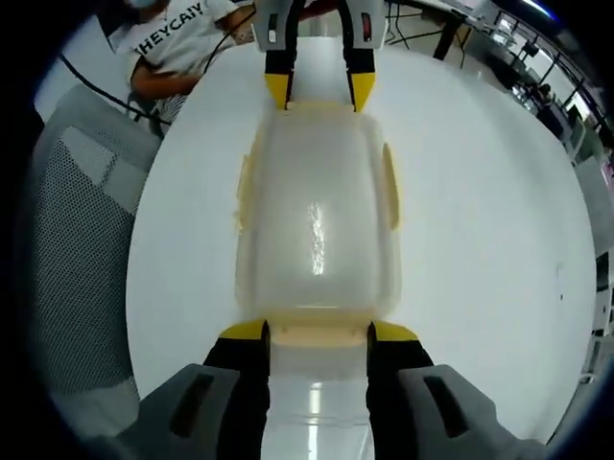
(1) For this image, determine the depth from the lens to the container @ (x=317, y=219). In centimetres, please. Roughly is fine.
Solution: 13 cm
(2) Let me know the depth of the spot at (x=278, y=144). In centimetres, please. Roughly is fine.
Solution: 15 cm
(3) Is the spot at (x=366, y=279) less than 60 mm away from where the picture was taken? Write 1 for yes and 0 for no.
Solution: 0
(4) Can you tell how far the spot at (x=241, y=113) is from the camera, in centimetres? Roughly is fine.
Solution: 19 cm
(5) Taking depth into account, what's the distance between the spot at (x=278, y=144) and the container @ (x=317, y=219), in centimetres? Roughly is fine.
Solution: 7 cm
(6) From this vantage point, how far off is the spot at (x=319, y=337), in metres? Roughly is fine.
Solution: 0.11 m
